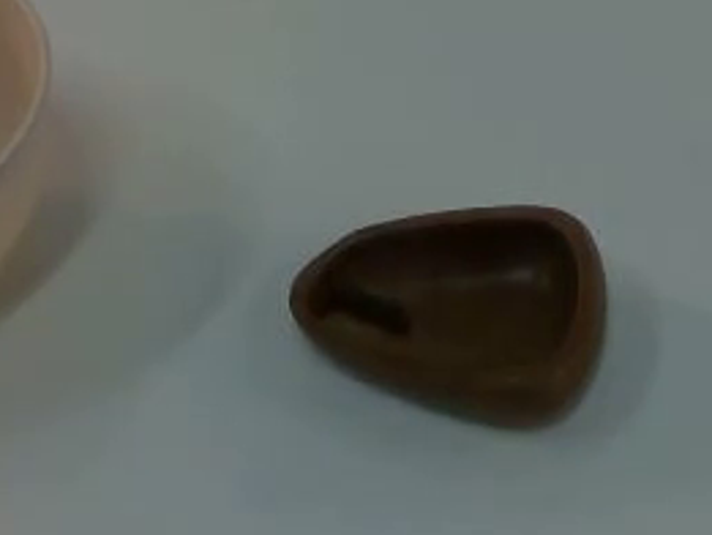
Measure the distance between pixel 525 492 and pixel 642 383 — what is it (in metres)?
0.053

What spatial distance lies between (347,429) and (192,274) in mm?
83

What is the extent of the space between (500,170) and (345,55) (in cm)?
8.3

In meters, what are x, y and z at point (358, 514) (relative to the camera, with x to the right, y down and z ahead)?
(0.001, 0.069, 0.462)

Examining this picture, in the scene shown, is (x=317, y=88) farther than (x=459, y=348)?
Yes

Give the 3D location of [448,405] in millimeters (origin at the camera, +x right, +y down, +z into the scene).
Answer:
(27, 41, 485)

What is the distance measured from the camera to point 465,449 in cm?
47.6

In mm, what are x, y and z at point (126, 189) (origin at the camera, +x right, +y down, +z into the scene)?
(-77, -26, 561)

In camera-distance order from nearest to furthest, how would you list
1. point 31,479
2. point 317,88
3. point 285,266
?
point 31,479
point 285,266
point 317,88

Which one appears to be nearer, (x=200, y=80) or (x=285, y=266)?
(x=285, y=266)

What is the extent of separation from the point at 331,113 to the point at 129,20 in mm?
95

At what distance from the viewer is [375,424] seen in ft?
1.589

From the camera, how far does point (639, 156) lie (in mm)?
557

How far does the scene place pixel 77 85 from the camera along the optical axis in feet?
1.967

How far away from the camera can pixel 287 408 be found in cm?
49.1

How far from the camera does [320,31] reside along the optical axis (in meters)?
0.613

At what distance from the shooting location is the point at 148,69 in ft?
1.983

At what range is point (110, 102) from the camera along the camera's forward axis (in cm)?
59.3

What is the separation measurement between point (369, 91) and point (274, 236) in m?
0.077

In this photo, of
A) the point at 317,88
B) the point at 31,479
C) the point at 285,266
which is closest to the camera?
the point at 31,479

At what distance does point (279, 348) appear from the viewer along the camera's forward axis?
50.8cm

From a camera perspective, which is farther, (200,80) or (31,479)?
(200,80)

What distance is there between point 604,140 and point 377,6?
0.110 meters
